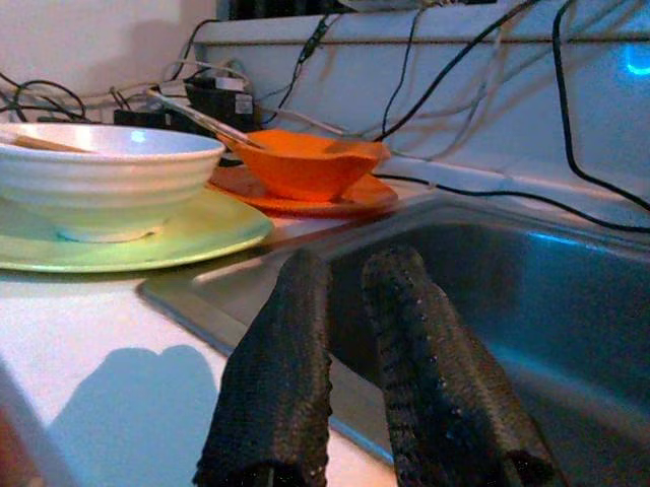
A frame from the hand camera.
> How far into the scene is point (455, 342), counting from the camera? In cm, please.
6.6 centimetres
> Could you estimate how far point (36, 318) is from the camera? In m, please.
0.182 metres
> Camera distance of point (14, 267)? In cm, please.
19.6 centimetres
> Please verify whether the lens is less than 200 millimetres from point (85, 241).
nope
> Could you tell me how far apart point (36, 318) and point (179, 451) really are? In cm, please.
11.1 centimetres
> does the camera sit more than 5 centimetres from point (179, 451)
yep
